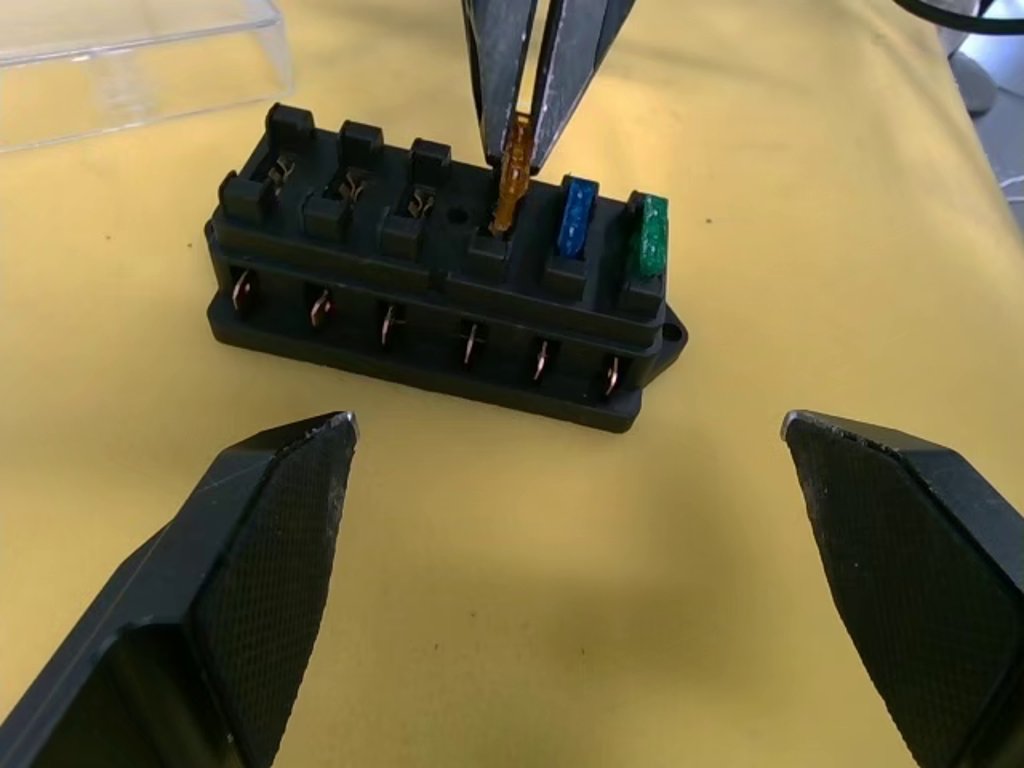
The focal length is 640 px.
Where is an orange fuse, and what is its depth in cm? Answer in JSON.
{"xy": [512, 188], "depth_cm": 11.8}
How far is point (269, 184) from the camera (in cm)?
12.3
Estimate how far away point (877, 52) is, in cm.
25.2
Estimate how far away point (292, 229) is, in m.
0.124
